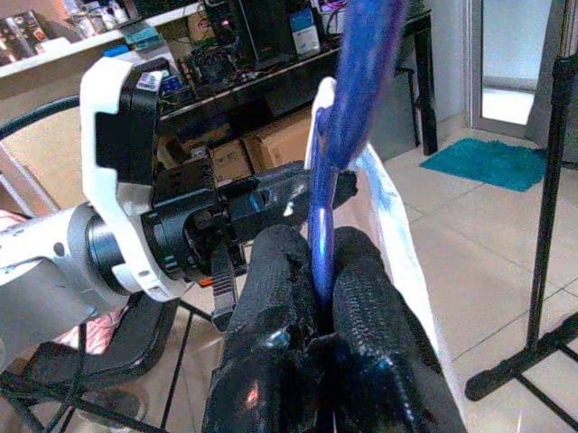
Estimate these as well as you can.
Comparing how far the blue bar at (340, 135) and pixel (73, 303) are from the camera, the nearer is the blue bar at (340, 135).
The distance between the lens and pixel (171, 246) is 17.6 centimeters.
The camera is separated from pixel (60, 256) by 18.0 centimeters.
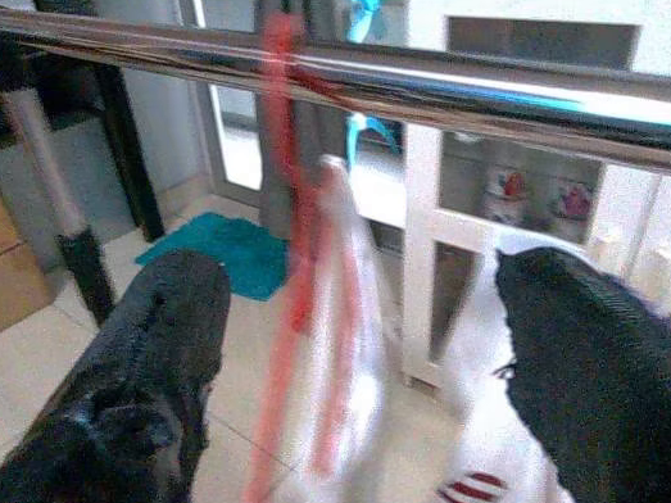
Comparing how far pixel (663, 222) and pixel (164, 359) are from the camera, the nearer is pixel (164, 359).
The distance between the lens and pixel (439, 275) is 94.7 centimeters.
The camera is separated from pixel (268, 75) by 15.4 centimeters.
